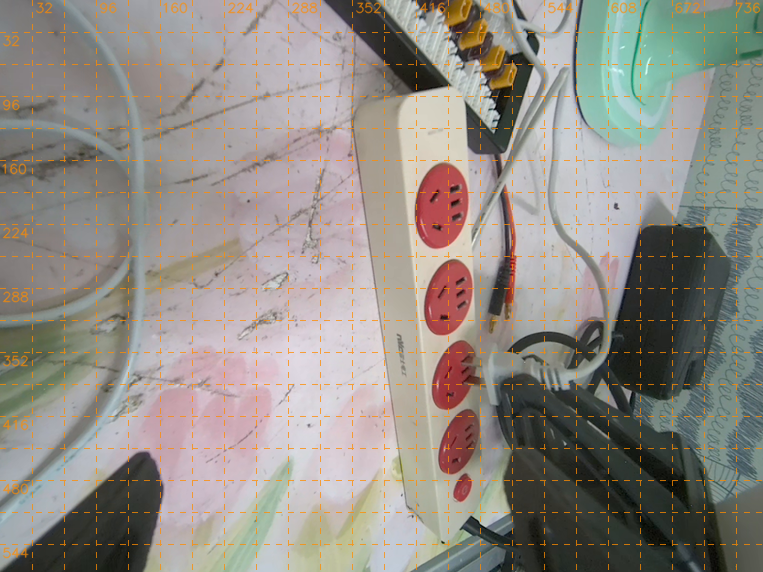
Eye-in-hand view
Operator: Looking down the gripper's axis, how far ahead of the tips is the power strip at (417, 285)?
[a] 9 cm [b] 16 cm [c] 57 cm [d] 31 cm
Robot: [a] 9 cm
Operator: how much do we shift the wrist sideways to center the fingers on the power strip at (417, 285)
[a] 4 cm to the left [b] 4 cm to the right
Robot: [b] 4 cm to the right
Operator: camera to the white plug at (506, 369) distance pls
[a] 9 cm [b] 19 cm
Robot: [b] 19 cm
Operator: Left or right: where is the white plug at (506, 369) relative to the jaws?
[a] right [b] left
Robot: [a] right
